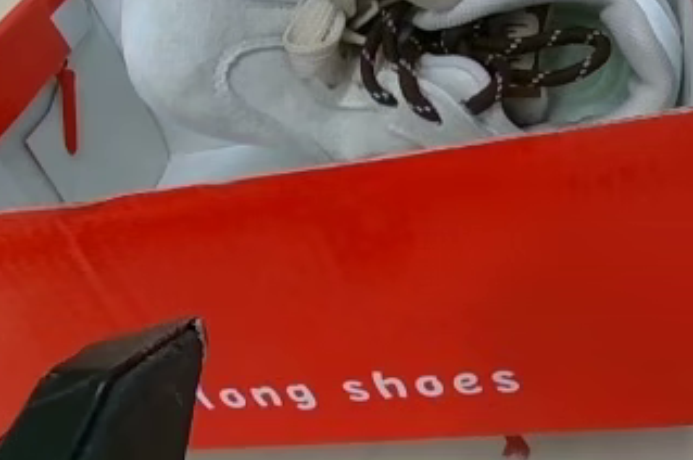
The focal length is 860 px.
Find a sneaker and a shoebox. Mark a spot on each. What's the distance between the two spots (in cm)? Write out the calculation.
Sneaker: at (276, 40), depth ≈ 21.6 cm
Shoebox: at (542, 283), depth ≈ 15.1 cm
Difference across the image ≈ 8.6 cm
Depth difference = 21.6 − 15.1 = 6.5 cm
Straight-line distance = √(difference across the image² + depth difference²) = √(8.6² + 6.5²) = 10.8 cm
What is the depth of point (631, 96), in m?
0.21
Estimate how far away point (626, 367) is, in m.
0.16
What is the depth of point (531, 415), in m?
0.17
